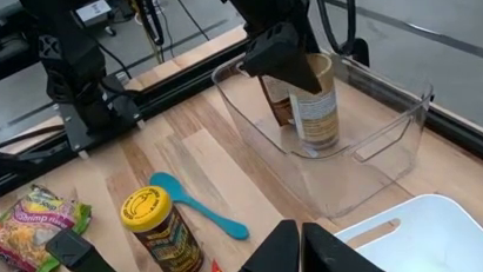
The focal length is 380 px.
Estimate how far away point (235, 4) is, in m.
0.39
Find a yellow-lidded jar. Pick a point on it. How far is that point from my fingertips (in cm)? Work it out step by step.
Where the fingertips would meet: pixel (301, 237), depth: about 10.9 cm
Yellow-lidded jar: pixel (151, 217), depth: about 35.4 cm
Ahead = object depth - fingertip depth = 35.4 - 10.9 = 24.5 cm
Right of the fingertips: about -11.6 cm
Down from the fingertips: about 2.3 cm
Total distance = sqrt(ahead^2 + right^2 + down^2) = sqrt(24.5^2 + (-11.6)^2 + 2.3^2) = 27.2 cm
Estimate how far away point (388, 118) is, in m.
0.54
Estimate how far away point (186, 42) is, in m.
3.13
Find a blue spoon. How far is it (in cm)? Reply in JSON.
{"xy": [185, 199], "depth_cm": 51.3}
